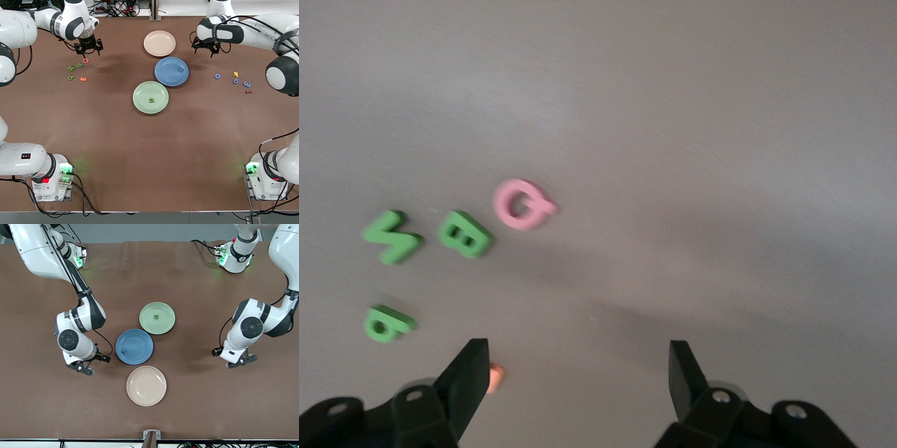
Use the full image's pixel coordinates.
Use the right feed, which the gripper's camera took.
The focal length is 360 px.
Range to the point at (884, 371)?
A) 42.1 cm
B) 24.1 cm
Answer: B
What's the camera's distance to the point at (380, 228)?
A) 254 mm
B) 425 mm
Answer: A
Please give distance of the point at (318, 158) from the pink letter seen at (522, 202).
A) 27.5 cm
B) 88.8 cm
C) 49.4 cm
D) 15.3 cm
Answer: D
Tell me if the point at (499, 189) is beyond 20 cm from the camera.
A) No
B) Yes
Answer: B
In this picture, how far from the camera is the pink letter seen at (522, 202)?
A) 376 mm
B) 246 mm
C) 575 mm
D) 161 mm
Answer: B
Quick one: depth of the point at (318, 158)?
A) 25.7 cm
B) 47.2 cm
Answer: A
